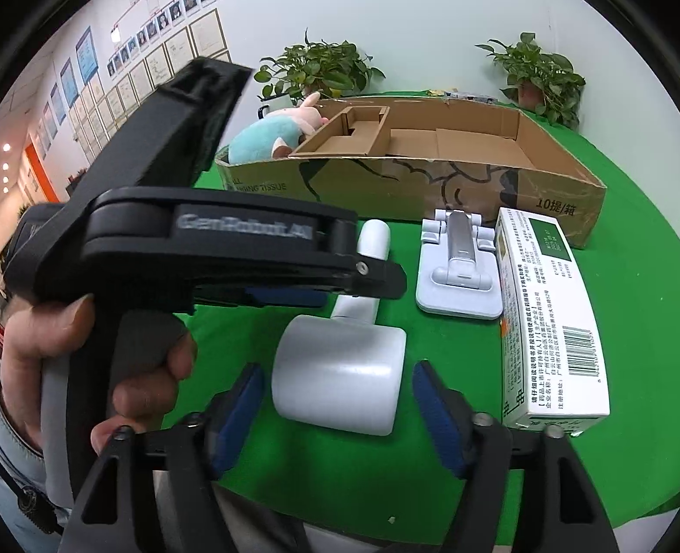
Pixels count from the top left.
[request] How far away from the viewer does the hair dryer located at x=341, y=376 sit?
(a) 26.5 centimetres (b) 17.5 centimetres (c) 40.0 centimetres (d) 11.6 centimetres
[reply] (d) 11.6 centimetres
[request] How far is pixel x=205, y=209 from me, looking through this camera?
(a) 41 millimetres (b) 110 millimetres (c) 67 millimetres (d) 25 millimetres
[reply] (c) 67 millimetres
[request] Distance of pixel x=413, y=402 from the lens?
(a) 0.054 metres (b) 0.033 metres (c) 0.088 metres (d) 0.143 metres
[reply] (d) 0.143 metres
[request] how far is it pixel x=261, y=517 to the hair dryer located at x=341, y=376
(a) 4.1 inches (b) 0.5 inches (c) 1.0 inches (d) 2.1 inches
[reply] (a) 4.1 inches
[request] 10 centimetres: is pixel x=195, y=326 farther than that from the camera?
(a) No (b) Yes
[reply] (b) Yes
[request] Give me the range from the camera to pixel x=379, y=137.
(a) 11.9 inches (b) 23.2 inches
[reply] (a) 11.9 inches
